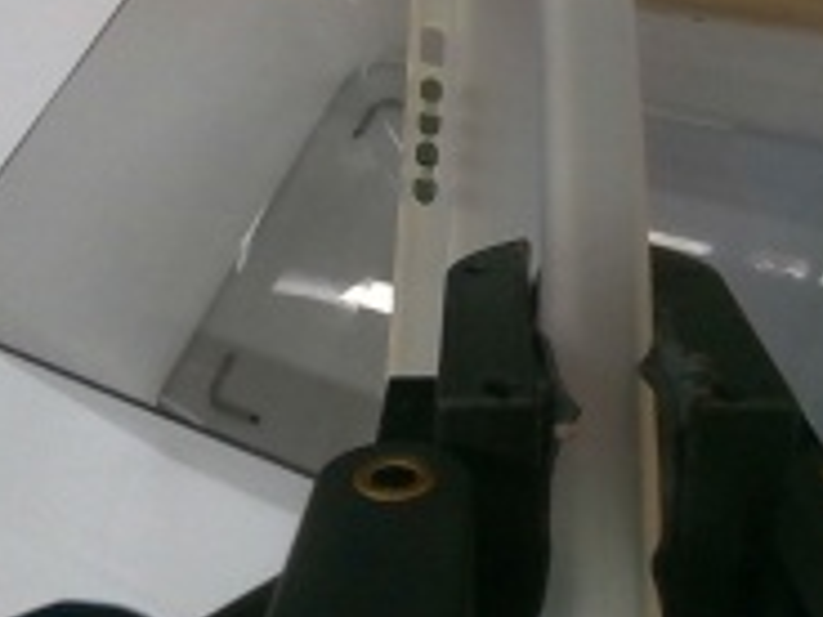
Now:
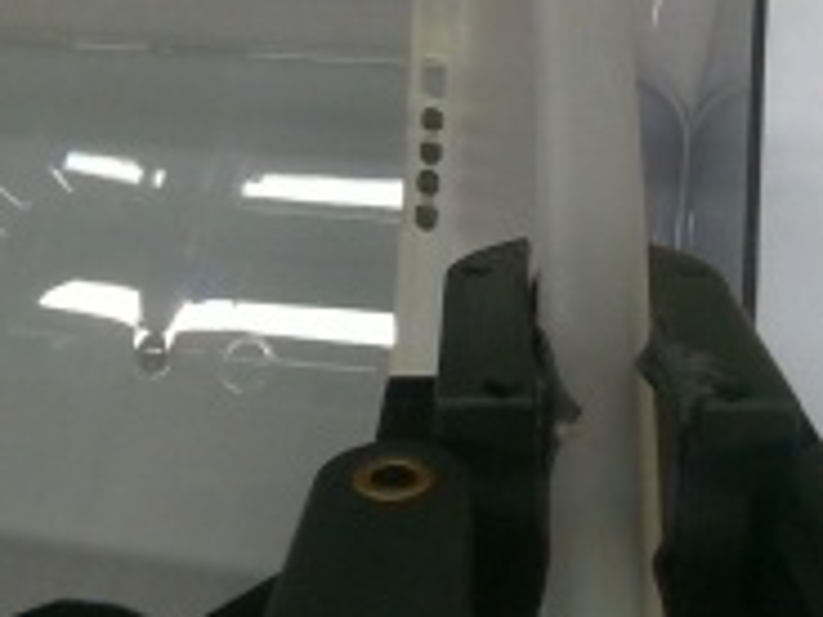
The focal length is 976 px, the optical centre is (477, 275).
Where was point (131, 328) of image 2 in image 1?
hidden
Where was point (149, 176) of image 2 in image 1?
hidden
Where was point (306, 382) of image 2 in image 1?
hidden
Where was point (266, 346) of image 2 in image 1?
hidden
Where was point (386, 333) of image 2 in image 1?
hidden
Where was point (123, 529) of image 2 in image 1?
hidden
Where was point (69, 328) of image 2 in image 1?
hidden
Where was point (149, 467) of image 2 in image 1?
hidden
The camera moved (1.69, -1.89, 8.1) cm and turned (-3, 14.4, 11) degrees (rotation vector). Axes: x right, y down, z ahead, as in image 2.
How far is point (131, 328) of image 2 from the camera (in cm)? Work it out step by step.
In image 1: hidden, so can't triangulate
Estimated depth ≈ 22.0 cm
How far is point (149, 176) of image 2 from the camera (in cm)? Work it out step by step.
In image 1: hidden, so can't triangulate
Estimated depth ≈ 23.5 cm
